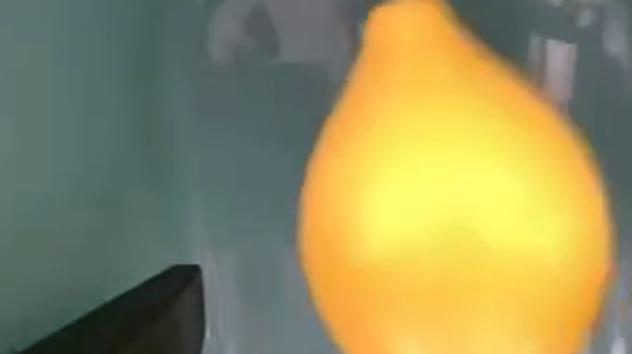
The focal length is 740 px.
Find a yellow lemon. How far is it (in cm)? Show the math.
Pixel: (453, 212)
Edges: (323, 134), (593, 317)
Span in pixels = sqrt((593 - 323)^2 + (317 - 134)^2) = 326 px
True span: about 4.2 cm
Depth = focal length * true span / span in pixels = 740 * 4.2 / 326 = 9.5 cm
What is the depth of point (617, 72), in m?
0.122
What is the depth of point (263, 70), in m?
0.128
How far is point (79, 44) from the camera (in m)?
0.105
